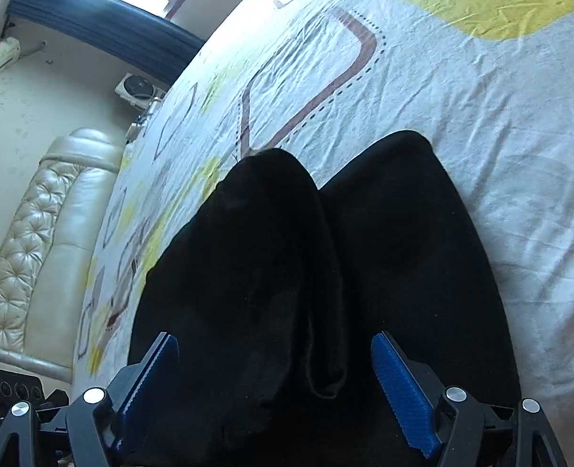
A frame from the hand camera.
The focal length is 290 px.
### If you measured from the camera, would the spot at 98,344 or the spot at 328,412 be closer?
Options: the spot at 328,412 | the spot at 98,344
the spot at 328,412

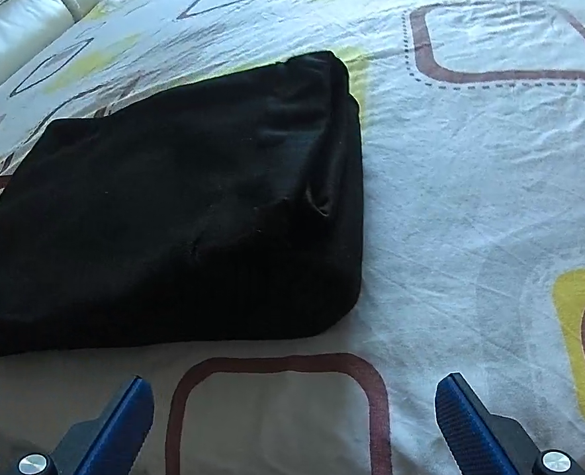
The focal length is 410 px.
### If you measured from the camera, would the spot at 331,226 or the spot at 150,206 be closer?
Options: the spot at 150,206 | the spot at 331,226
the spot at 331,226

